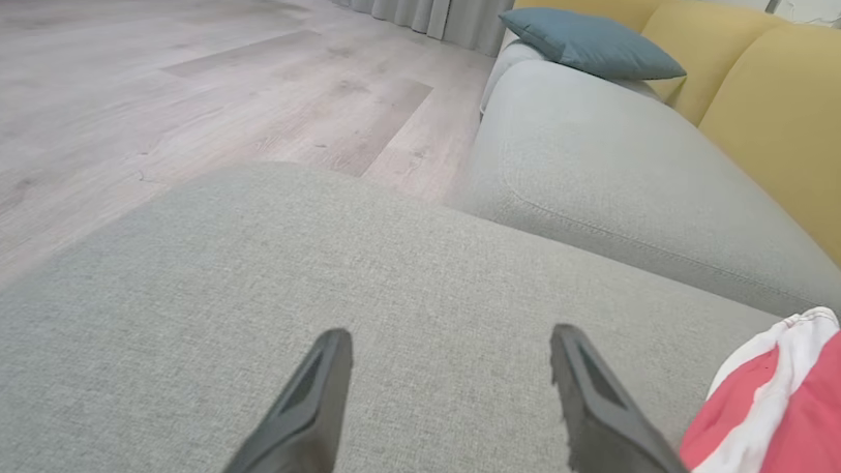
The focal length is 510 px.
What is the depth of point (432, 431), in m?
0.229
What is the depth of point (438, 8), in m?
3.364
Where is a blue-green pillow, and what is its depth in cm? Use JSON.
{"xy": [583, 41], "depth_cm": 152.2}
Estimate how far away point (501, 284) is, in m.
0.349
